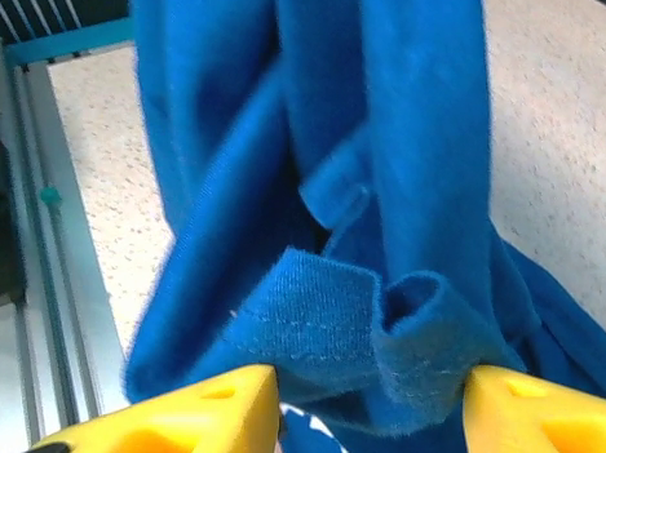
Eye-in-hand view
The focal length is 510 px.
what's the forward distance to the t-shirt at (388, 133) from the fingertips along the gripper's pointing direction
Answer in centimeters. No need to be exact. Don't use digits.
two centimetres

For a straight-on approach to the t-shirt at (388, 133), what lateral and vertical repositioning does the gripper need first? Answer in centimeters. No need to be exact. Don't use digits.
right zero centimetres, then up four centimetres

